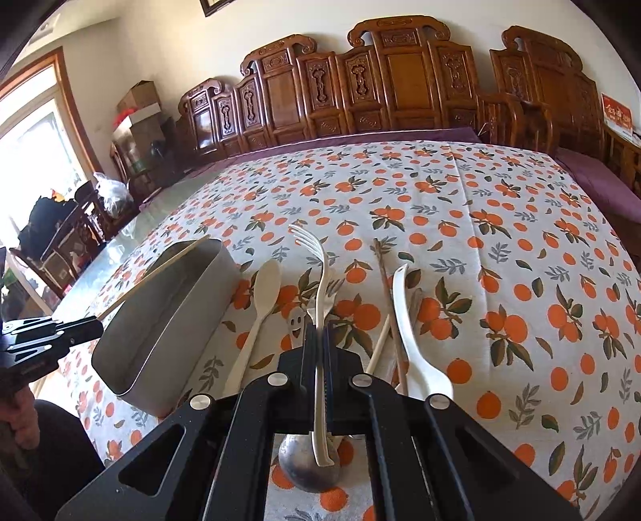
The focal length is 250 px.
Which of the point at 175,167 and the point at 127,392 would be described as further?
the point at 175,167

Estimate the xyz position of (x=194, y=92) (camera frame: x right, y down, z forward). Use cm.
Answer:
(-92.7, -132.1, 129.8)

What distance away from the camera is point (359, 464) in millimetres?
124

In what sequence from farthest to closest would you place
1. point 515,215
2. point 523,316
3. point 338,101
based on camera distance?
point 338,101 > point 515,215 > point 523,316

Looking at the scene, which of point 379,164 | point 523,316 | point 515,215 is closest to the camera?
point 523,316

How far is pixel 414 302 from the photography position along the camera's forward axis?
0.681ft

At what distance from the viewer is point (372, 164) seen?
0.46 metres

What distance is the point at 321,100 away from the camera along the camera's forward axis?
1.09m

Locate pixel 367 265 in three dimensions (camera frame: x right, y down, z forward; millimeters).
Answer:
(51, -6, 258)

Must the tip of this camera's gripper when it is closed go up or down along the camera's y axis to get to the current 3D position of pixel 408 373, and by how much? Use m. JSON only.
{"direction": "down", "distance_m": 0.037}

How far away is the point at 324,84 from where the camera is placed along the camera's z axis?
1.03m

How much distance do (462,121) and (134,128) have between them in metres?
2.21

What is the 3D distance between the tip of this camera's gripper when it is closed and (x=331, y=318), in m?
0.09

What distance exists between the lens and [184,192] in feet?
2.36

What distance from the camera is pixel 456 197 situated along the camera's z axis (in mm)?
311

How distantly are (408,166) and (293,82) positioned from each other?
3.697ft

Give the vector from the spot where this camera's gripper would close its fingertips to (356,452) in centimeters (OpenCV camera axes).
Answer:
(2.4, 8.5, 0.2)

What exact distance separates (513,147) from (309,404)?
79.2 centimetres

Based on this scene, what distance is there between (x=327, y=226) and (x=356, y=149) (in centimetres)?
34.5

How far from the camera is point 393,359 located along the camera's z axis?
176 mm

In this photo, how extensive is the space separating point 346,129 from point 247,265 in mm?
1129

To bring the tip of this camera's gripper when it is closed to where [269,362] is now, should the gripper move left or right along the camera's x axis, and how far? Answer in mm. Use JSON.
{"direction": "left", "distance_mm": 45}

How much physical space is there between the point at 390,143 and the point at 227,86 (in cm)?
140.2

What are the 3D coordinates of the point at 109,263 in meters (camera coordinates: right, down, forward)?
(-0.598, -0.020, 0.514)

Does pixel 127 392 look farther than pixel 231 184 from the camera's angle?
No

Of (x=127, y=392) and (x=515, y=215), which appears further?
(x=515, y=215)

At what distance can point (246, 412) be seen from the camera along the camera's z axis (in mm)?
61
